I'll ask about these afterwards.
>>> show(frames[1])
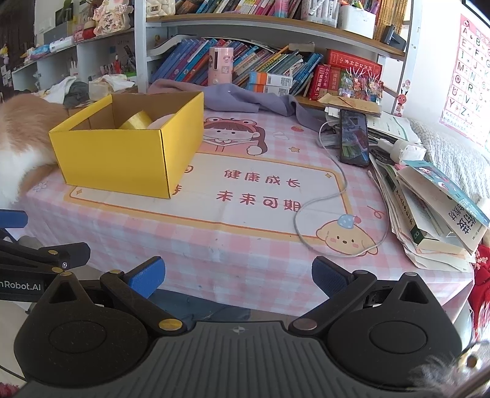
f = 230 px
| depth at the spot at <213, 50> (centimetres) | 62.6 |
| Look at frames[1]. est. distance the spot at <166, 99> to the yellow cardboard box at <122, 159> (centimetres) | 21.4 |
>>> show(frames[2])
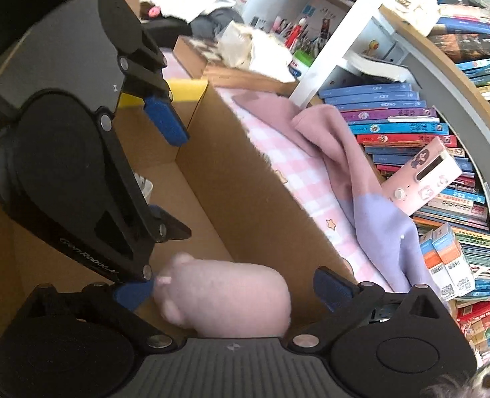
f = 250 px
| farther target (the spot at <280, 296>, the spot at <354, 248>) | spot at <354, 248> |
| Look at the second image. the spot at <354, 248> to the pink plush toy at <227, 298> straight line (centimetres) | 27.6 |
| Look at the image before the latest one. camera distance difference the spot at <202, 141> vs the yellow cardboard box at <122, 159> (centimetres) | 20.3 |
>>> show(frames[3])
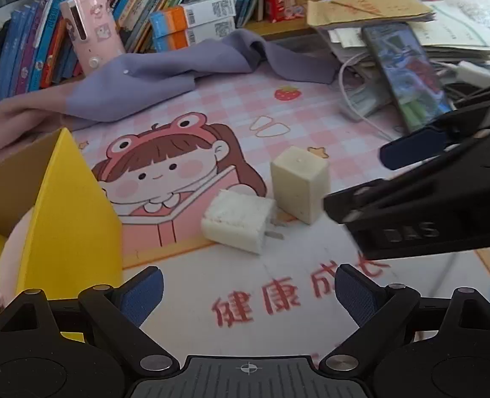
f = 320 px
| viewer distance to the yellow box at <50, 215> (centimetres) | 16.4 |
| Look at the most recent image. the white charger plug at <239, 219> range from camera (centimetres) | 24.7 |
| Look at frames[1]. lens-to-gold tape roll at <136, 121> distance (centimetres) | 40.8 |
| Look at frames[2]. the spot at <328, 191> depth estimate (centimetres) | 41.8 |
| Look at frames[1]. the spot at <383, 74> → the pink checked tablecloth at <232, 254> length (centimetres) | 97.8 |
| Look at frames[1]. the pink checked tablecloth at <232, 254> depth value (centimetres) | 28.9 |
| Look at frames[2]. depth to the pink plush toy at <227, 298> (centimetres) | 16.0 |
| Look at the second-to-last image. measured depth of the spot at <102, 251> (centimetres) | 7.3 |
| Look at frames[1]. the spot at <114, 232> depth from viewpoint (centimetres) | 31.2 |
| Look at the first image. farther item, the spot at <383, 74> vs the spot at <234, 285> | spot at <383, 74> |
